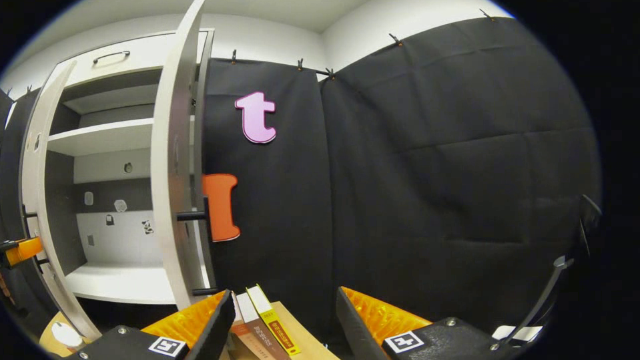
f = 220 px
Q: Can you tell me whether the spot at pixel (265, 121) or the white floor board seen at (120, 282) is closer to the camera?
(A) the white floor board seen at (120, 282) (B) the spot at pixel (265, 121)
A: (A) the white floor board seen at (120, 282)
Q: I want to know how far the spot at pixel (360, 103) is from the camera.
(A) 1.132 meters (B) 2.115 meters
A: (A) 1.132 meters
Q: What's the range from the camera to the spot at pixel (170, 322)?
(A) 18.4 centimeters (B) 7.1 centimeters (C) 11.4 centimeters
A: (B) 7.1 centimeters
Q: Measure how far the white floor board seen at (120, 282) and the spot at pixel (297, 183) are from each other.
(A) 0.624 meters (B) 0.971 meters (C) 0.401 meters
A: (B) 0.971 meters
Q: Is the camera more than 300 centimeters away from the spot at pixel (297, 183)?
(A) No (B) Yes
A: (A) No
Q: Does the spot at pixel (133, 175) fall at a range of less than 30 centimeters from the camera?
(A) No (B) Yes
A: (A) No
